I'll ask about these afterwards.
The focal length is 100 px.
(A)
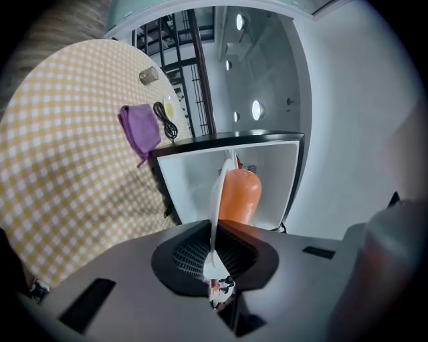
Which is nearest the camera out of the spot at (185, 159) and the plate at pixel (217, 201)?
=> plate at pixel (217, 201)
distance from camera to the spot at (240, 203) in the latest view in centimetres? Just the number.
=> 10.3
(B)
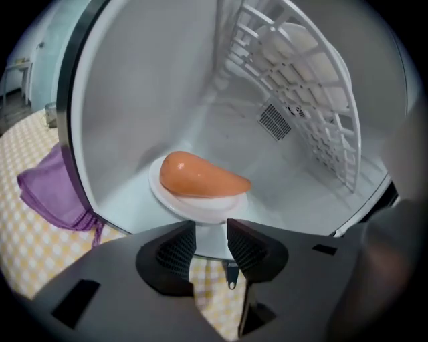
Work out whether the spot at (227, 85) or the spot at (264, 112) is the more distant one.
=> spot at (264, 112)
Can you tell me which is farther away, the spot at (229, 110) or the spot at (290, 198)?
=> spot at (290, 198)
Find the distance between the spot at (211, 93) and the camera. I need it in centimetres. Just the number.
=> 15.4
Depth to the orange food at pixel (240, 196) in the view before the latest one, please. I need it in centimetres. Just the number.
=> 10.2
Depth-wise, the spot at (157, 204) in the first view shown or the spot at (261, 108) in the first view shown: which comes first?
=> spot at (157, 204) in the first view shown
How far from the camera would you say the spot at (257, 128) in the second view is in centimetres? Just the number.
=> 19.0
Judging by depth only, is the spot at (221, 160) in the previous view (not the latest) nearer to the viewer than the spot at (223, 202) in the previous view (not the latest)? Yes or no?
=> No
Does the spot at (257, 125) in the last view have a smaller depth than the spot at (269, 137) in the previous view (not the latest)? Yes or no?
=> Yes
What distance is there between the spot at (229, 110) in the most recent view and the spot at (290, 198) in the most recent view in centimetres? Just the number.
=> 26.3
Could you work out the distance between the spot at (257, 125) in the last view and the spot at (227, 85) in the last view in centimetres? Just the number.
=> 9.5
